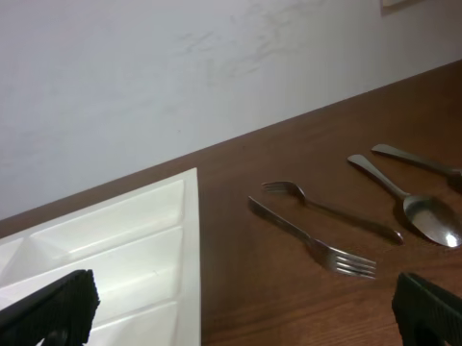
Should the gripper head right in the camera's view if it wants to get sideways closer to the slim metal handle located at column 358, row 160?
yes
If the slim metal handle slid sideways at a constant speed, which way, right or left, would get it out of the photo sooner?
right
